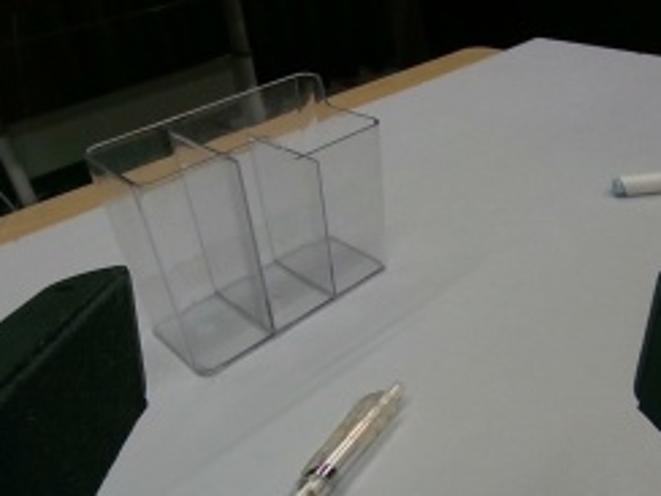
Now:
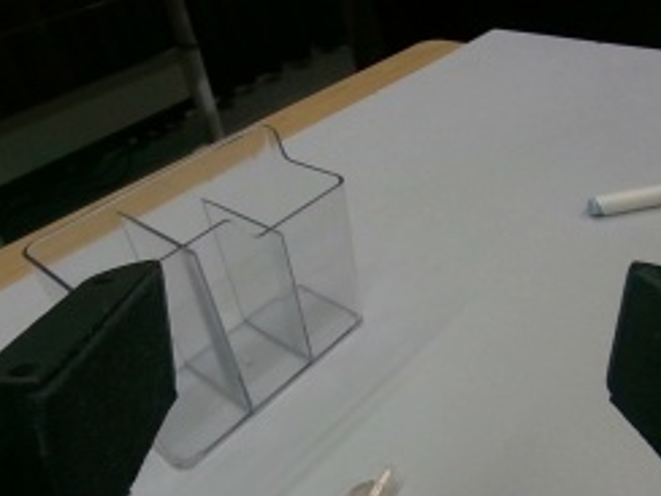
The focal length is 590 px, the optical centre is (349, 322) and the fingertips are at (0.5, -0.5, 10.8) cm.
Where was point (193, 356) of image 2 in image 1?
[226, 286]
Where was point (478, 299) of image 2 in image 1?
[498, 258]
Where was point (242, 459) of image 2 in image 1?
[261, 373]
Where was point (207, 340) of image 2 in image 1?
[243, 270]
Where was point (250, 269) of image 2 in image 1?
[287, 221]
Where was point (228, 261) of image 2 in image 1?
[267, 211]
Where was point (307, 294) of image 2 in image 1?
[336, 243]
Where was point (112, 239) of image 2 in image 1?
[162, 162]
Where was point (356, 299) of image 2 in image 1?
[381, 250]
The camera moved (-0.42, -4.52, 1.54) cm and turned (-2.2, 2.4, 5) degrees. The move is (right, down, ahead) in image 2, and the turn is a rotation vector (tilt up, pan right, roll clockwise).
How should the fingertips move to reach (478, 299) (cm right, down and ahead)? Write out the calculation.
Match in image 1: (498, 258)
Lens distortion: small
Without the rotation = (498, 258) rotated by (2.2, -2.4, -5) degrees = (466, 224)
Shift in y = 224 − 299 = -75 px
Pixels from centre = 224 − 322 = -98 px
Depth = (focal length × move down − pixels from centre × move ahead) / shift = (590 × (-4.52) − (-98) × 1.54) / (-75) = (-2666.8 − (-150.92)) / (-75) = -2515.88 / (-75) = 33.5 cm
Right of the camera = (x − centre x) × depth / focal length = (478 − 349) × 33.5 / 590 = 7.3 cm
Down from the camera = (y − centre y) × depth / focal length = (299 − 322) × 33.5 / 590 = -1.3 cm
Offset = (right, down, depth) − fingertips = (7.3, -1.3, 33.5) − (0.5, -0.5, 10.8) = (6.8, -0.8, 22.7) cm
If I closed now, would that point be between the fingertips? no
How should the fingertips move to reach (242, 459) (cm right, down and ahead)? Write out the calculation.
Match in image 1: (261, 373)
Lens distortion: small
Without the rotation = (261, 373) rotated by (2.2, -2.4, -5) degrees = (240, 359)
Shift in y = 359 − 459 = -100 px
Pixels from centre = 359 − 322 = 37 px
Depth = (focal length × move down − pixels from centre × move ahead) / shift = (590 × (-4.52) − 37 × 1.54) / (-100) = (-2666.8 − 56.98) / (-100) = -2723.78 / (-100) = 27.2 cm
Right of the camera = (x − centre x) × depth / focal length = (242 − 349) × 27.2 / 590 = -4.9 cm
Down from the camera = (y − centre y) × depth / focal length = (459 − 322) × 27.2 / 590 = 6.3 cm
Offset = (right, down, depth) − fingertips = (-4.9, 6.3, 27.2) − (0.5, -0.5, 10.8) = (-5.4, 6.8, 16.4) cm
If I closed now, would that point be between the fingertips? no
